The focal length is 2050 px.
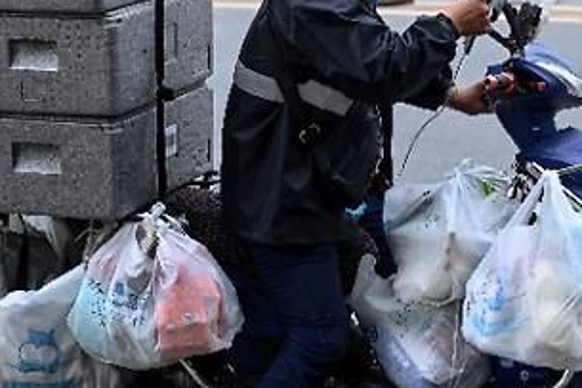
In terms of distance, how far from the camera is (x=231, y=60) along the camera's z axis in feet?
48.6

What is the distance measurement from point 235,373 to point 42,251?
634 mm

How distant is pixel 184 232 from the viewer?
17.3ft

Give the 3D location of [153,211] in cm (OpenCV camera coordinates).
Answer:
(-35, 4, 520)

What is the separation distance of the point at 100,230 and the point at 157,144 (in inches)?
10.9

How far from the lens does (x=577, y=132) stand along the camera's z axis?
5.14 m

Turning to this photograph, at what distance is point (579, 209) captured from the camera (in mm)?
4951

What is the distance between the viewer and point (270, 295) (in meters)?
5.14

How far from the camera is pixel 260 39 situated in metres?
5.04

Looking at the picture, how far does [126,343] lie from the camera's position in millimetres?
5070

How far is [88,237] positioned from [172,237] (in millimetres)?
331

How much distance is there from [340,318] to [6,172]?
98 centimetres

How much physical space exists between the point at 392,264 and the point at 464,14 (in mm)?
709

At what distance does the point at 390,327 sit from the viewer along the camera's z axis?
5.19 metres

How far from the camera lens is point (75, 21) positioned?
5.21 metres

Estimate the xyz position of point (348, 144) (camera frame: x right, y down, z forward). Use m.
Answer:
(0.14, -0.12, 5.02)

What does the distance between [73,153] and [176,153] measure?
0.37 m

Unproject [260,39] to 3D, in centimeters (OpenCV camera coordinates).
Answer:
(-8, -38, 504)
